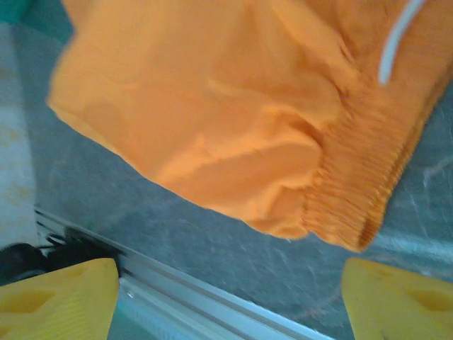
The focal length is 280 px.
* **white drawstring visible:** True.
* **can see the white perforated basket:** False.
